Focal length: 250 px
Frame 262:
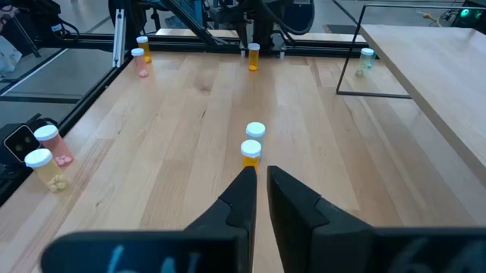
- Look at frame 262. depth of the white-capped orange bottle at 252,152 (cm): 31.3
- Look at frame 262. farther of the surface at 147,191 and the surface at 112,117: surface at 112,117
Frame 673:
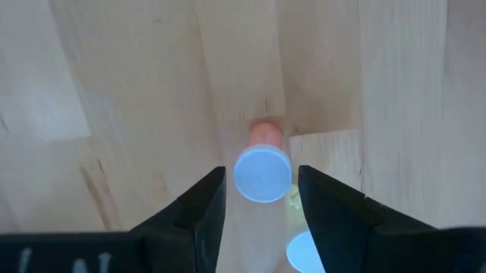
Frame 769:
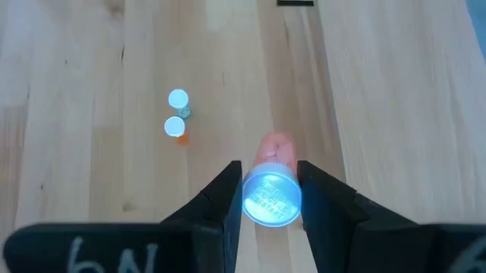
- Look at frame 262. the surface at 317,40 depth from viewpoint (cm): 76.0
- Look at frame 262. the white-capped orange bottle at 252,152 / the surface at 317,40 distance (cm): 59.5
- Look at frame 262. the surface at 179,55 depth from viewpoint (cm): 68.1
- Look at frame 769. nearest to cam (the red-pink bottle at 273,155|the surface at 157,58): red-pink bottle at 273,155
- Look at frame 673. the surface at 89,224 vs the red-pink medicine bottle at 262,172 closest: red-pink medicine bottle at 262,172
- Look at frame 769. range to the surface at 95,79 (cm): 39.3
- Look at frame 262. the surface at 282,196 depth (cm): 8.4
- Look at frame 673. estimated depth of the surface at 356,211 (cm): 6.3
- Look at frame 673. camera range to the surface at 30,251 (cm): 3.5
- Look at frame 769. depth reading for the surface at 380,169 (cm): 24.6
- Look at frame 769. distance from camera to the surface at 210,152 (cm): 38.2
